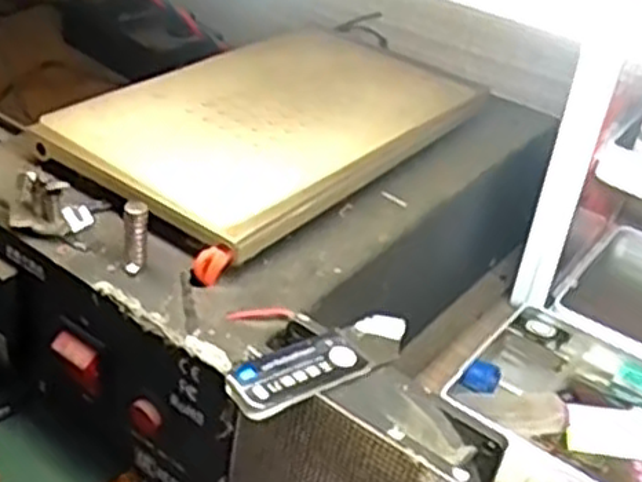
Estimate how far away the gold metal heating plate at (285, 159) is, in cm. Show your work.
Opposite edges: (29, 127), (487, 93)
Real size ≈ 19.9 cm
Size in pixels = √((487 - 29)² + (127 - 93)²) = 459 px
Focal length ≈ 860 px
Depth = focal length × real size / size in pixels = 860 × 19.9 / 459 = 37.3 cm
